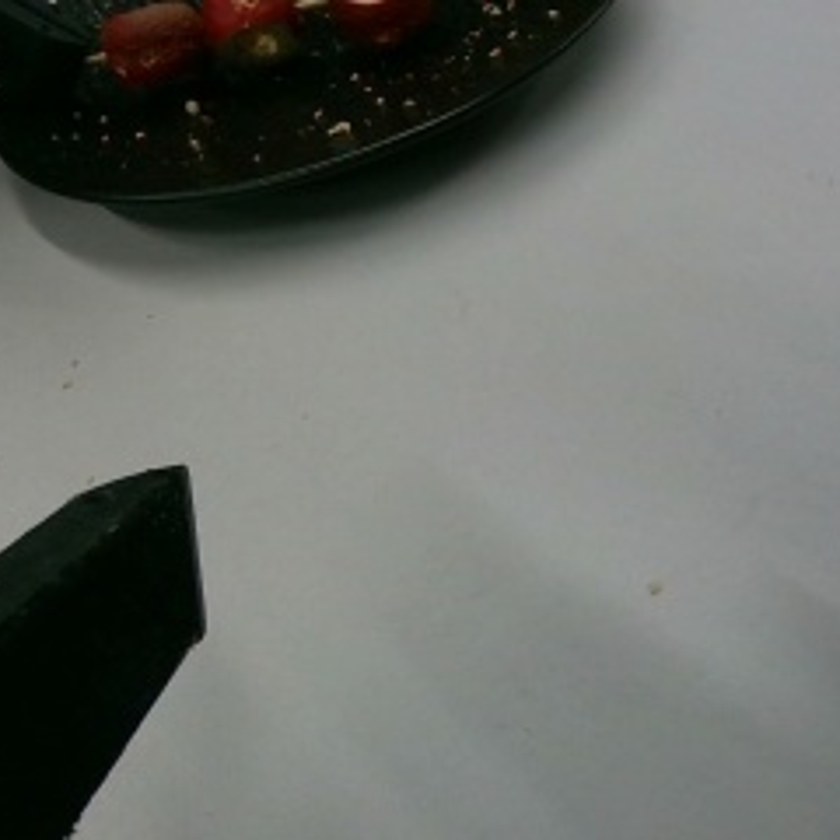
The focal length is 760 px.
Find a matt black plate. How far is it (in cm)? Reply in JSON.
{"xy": [222, 141], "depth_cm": 21.6}
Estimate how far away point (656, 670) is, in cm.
11.9
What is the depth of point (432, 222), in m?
0.196
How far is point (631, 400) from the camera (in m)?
0.150
